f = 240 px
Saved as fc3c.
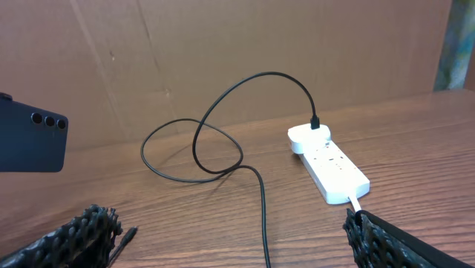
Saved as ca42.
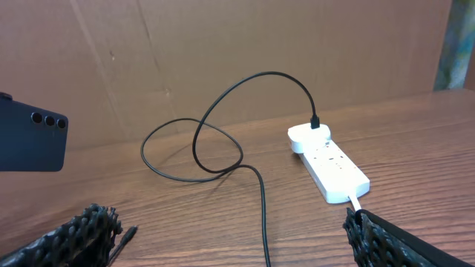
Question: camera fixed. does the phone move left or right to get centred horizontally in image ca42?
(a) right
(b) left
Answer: a

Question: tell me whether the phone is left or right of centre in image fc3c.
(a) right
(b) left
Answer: b

